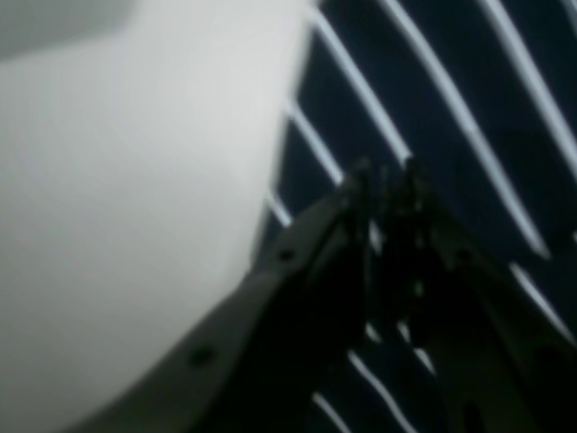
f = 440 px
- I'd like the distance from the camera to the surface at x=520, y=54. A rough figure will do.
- 14 cm
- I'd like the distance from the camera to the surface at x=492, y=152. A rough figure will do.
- 15 cm
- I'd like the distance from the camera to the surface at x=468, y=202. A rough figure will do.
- 16 cm
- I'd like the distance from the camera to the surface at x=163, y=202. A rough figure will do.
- 21 cm
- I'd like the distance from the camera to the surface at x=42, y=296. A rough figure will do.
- 26 cm
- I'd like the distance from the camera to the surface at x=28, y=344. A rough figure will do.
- 28 cm
